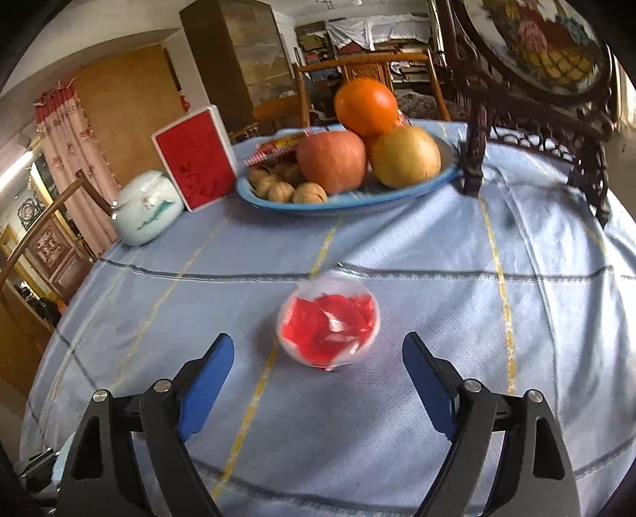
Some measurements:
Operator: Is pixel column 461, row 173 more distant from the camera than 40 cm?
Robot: no
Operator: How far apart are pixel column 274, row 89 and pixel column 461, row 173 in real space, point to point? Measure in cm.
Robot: Around 270.4 cm, point to point.
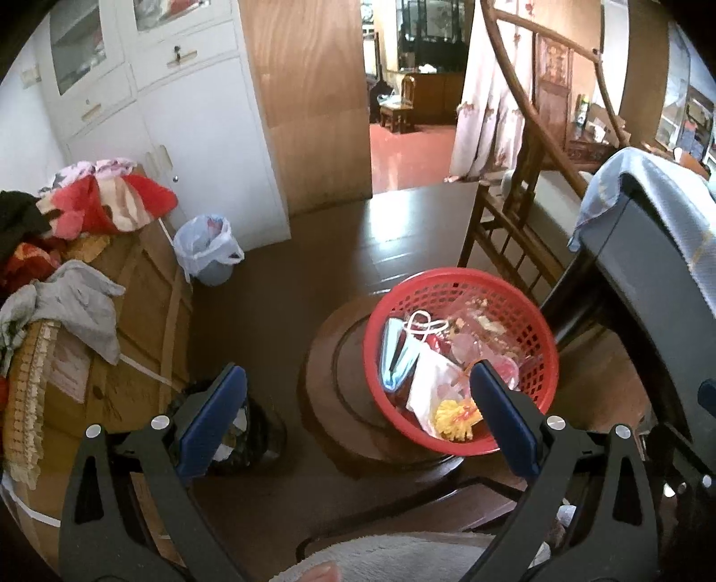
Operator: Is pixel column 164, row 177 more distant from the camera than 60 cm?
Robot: yes
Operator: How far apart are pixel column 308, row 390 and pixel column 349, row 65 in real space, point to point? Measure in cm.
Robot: Around 137.1 cm, point to point.
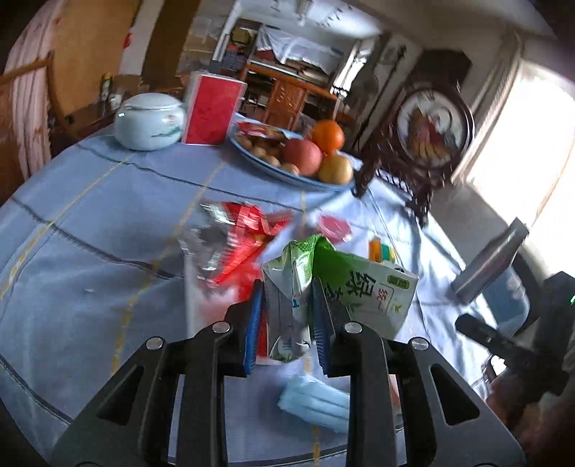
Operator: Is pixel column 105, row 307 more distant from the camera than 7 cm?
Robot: yes
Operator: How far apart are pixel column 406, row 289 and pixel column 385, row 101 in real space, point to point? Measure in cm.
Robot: Around 241.7 cm, point to point.
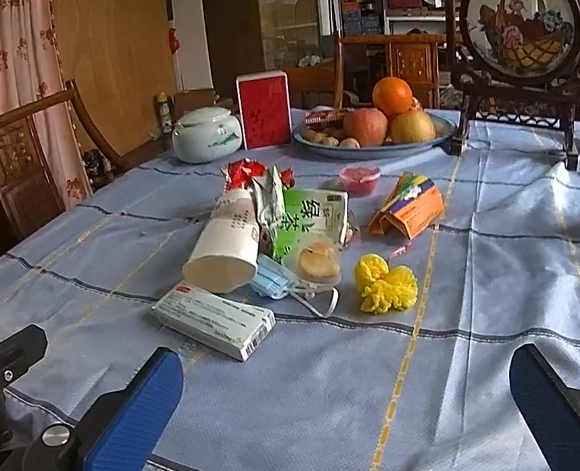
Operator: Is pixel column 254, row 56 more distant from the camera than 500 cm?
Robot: no
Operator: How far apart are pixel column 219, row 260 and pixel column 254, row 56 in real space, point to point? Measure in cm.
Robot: Around 248.1 cm, point to point.
